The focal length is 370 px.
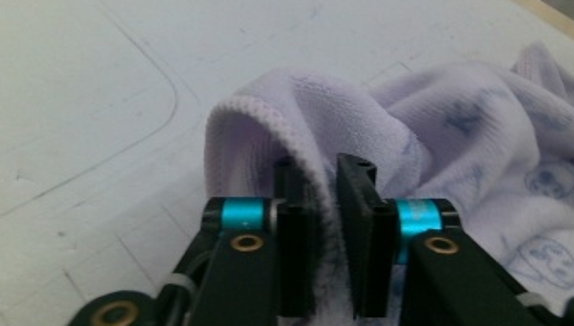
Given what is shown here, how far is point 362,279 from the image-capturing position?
0.08m

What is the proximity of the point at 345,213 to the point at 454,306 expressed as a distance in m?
0.04

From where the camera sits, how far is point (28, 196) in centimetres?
13.4

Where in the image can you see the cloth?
(471, 134)

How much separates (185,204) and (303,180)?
0.07 meters

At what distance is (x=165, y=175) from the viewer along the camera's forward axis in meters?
0.15

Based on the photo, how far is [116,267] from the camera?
12.7cm

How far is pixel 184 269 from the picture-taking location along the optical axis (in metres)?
0.07

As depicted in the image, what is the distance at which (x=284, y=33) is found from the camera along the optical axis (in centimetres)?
23.1

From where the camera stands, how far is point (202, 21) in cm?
21.9

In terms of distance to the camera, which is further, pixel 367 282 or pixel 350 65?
pixel 350 65

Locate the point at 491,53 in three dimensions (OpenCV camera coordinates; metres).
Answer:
(0.155, -0.083, 0.280)

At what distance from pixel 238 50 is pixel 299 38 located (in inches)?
1.70

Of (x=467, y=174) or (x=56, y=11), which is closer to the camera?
(x=467, y=174)

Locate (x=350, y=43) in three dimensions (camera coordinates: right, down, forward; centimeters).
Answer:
(4.1, -7.8, 24.1)

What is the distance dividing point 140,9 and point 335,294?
0.20m

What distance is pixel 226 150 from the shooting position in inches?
4.60

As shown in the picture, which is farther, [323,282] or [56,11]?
[56,11]
